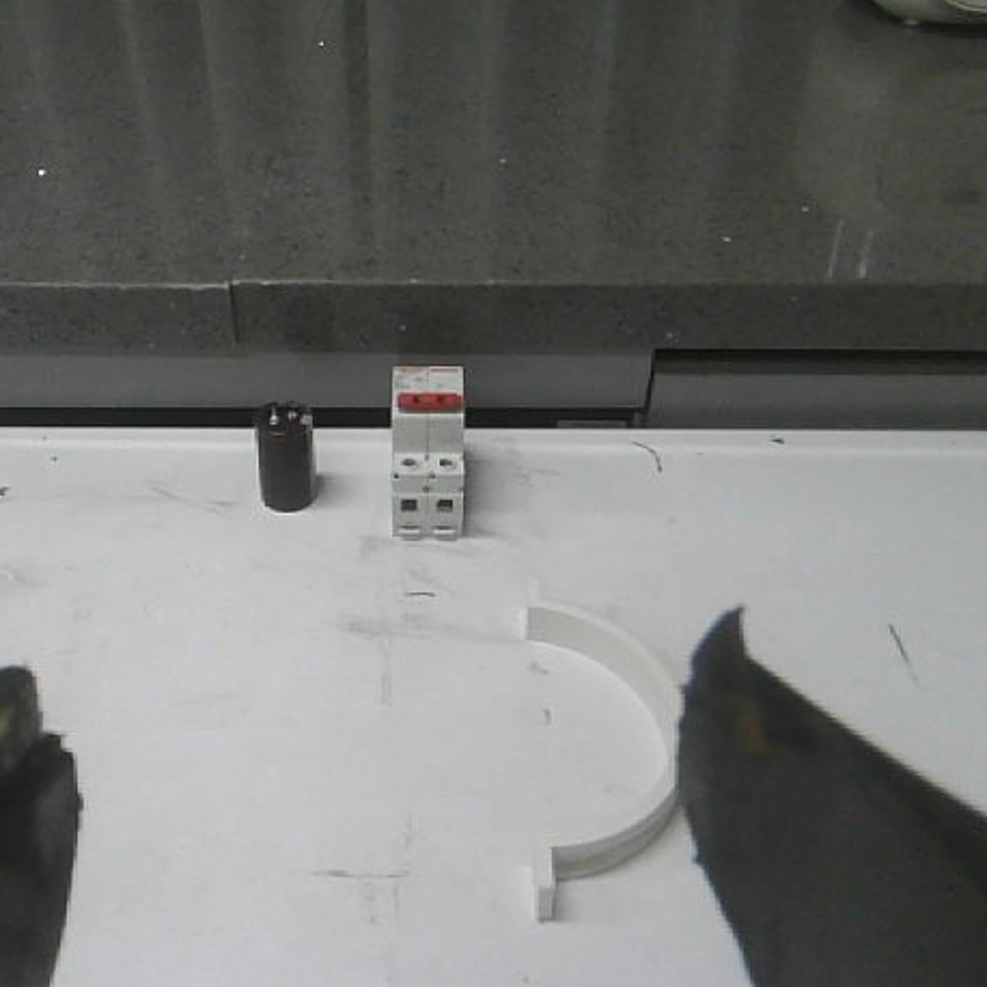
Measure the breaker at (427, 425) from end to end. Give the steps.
Actual span ≈ 8.3 cm
Edges: (427, 367), (427, 535)
Span in pixels = 535 - 367 = 168 px
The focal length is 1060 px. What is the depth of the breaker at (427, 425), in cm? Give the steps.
Distance from the camera = focal length * actual span / span in pixels = 1060 * 8.3 / 168 = 52.4 cm
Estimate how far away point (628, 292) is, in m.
0.540
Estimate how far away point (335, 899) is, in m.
0.379
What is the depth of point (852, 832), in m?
0.078
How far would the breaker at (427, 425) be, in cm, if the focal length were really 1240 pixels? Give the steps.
Distance from the camera = focal length * actual span / span in pixels = 1240 * 8.3 / 168 = 61.3 cm
